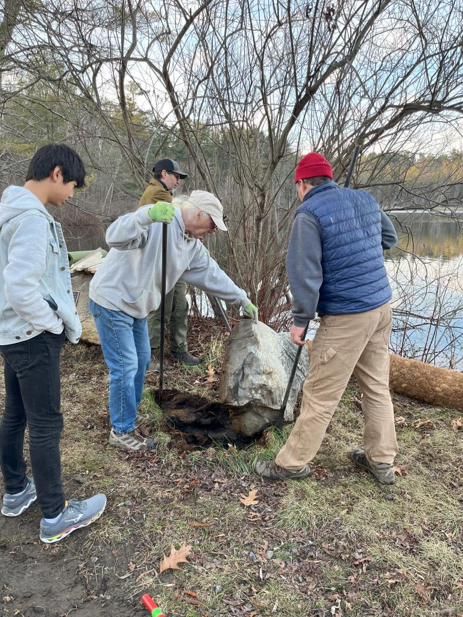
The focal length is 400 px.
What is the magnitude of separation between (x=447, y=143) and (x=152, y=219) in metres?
4.29

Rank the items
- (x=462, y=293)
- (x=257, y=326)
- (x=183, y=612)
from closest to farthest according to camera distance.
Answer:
(x=183, y=612)
(x=257, y=326)
(x=462, y=293)

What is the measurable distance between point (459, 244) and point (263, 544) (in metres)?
8.56

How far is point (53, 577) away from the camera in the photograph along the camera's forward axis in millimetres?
2197

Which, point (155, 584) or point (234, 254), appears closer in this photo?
point (155, 584)

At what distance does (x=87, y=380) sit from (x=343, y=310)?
323cm

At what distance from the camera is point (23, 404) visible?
233 centimetres

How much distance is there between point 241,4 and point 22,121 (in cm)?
555

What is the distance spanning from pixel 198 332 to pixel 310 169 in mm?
3675

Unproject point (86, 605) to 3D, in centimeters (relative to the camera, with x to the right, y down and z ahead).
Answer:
(-74, 151, 205)

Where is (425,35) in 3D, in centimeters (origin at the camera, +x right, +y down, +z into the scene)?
(207, -292, 431)

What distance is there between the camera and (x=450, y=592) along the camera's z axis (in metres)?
2.16

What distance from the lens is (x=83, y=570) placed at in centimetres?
225

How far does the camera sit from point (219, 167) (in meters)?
5.45

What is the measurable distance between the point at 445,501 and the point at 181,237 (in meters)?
2.70

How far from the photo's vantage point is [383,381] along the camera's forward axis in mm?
2889

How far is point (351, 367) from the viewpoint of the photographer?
2.70 meters

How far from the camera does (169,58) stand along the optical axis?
4695 millimetres

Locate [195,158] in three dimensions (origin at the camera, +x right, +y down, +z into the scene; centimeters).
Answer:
(-46, -192, 518)

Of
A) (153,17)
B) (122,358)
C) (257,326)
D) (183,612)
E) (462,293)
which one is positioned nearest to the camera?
(183,612)

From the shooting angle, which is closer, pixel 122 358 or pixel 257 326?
pixel 122 358

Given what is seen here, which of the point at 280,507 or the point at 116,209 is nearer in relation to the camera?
the point at 280,507

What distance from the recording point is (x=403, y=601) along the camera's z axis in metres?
2.09
